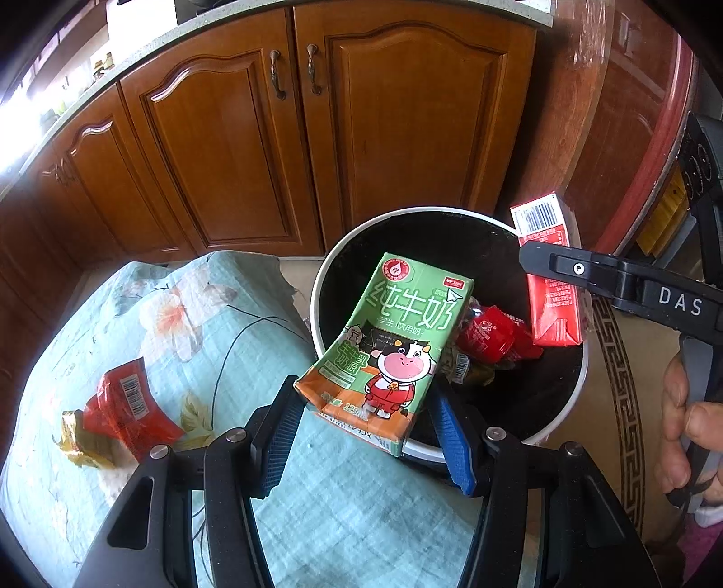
nearer of the spot at (410, 250) and the spot at (358, 347): the spot at (358, 347)
the cloth seen at (351, 511) z-depth: 12 cm
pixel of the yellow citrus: not in view
green milk carton in frame: yes
